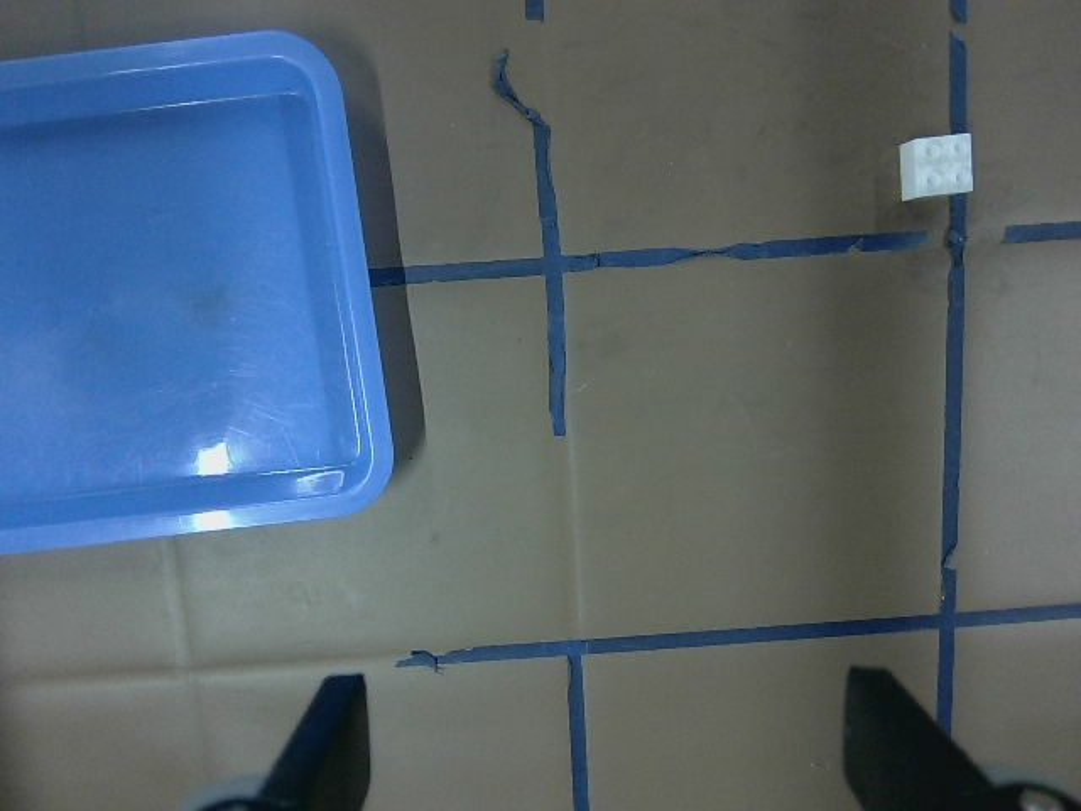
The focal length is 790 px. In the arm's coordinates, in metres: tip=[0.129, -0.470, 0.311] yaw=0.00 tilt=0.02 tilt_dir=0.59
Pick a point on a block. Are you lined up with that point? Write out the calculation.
Block: at (936, 164)
Spot straight below the gripper: (557, 449)
Gap right in the picture ≈ 0.211 m
Gap up in the picture ≈ 0.157 m
Picture right, in the arm's axes = (cos(yaw), sin(yaw)) = (cos(0.00), sin(0.00)) = (1.000, 0.000)
Picture up, in the arm's axes = (-sin(yaw), cos(yaw)) = (0.000, 1.000)
Move = gap right × picture right + gap up × picture up = 0.211 × (1.000, 0.000) + 0.157 × (0.000, 1.000) = (0.211, 0.157) m
Target = tip + move = (0.129, -0.470) + (0.211, 0.157) = (0.340, -0.313) m
Length of the move = √(0.211² + 0.157²) = 0.263 m
Lined up (within 0.02 m)? 0.263 ≥ 0.02, so no
